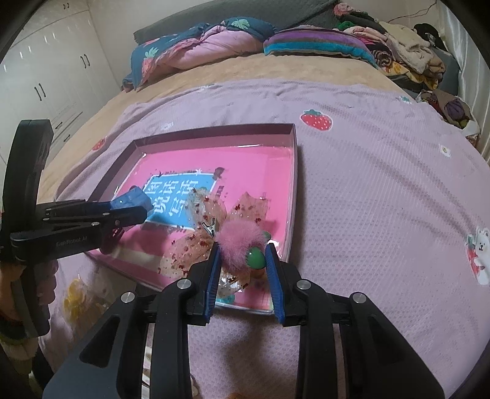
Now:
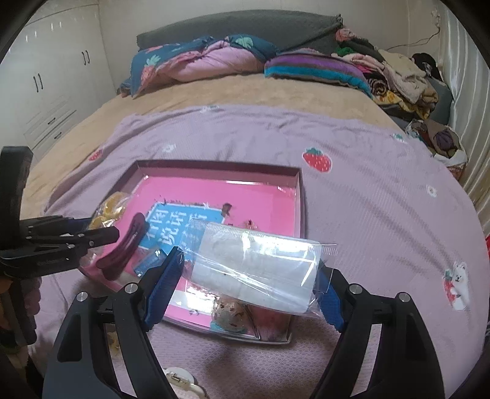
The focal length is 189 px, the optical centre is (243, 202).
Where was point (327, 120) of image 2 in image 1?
[327, 85]
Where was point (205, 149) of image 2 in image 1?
[201, 122]
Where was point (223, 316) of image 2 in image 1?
hidden
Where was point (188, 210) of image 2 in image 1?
[181, 178]
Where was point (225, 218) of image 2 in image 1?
[216, 181]
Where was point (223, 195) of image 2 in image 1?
[216, 160]
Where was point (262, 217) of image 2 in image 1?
[254, 177]
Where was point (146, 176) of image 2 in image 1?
[144, 155]
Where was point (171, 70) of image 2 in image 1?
[170, 59]
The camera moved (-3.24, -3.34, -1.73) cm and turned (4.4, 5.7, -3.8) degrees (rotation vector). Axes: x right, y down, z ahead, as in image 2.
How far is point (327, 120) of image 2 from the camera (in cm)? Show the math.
In image 1: (327, 85)
Lens distortion: too large to triangulate
Depth ≈ 44.6 cm
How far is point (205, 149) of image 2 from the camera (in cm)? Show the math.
In image 1: (201, 122)
Lens distortion: too large to triangulate
Depth ≈ 36.7 cm
